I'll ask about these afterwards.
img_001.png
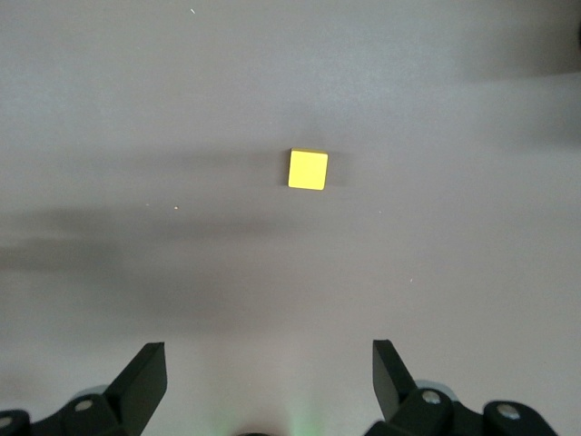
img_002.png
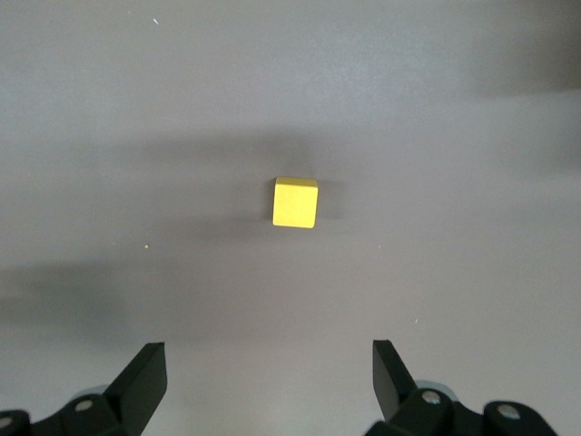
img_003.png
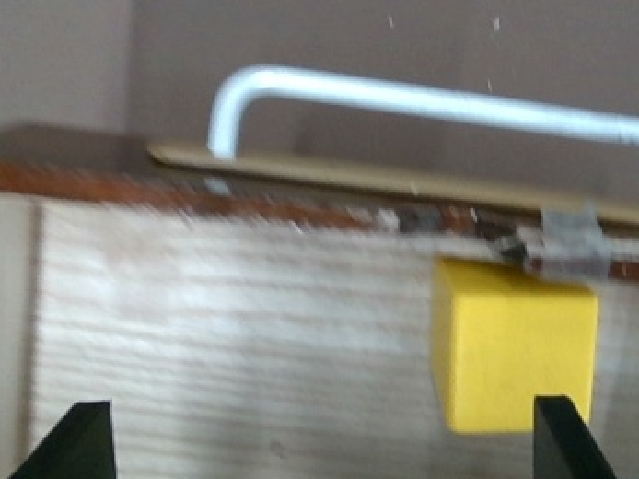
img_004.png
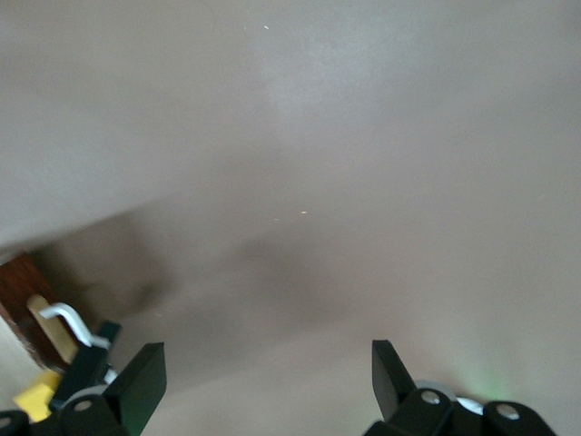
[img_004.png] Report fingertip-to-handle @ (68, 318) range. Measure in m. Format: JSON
{"value_m": 0.408}

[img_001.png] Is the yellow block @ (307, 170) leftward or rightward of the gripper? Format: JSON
{"value": "right"}

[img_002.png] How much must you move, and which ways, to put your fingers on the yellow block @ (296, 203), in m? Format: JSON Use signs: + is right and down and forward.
{"right_m": 0.018, "down_m": -0.050, "forward_m": 0.257}

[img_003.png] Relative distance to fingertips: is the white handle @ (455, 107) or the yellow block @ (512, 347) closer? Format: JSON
{"value": "yellow block"}

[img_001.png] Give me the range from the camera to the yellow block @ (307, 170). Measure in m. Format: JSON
{"value_m": 0.482}

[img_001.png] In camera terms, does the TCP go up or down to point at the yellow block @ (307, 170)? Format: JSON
{"value": "up"}

